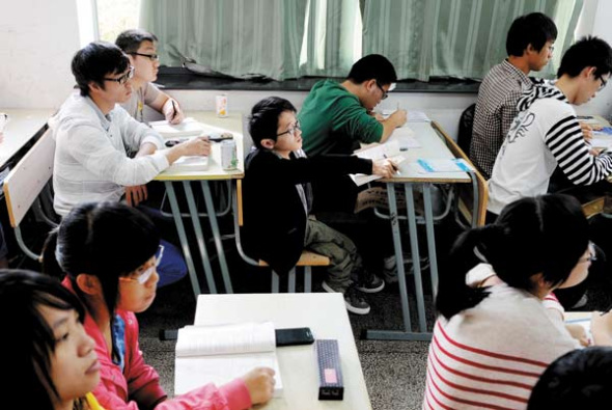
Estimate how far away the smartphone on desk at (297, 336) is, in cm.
169.7
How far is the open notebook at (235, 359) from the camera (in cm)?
161.3
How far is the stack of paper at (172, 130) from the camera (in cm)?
328.1
